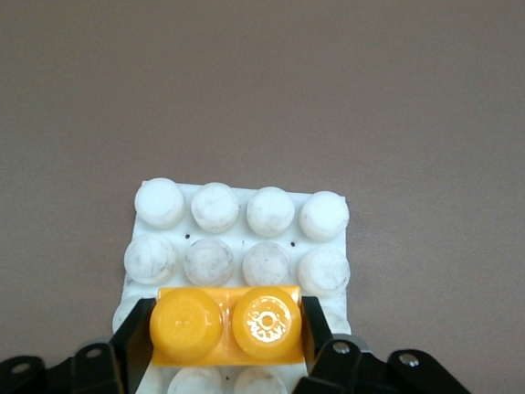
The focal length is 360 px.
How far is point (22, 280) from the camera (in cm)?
19.9
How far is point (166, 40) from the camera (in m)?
0.258
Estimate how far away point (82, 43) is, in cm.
25.5
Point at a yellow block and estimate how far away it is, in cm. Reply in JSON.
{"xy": [203, 325], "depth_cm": 13.6}
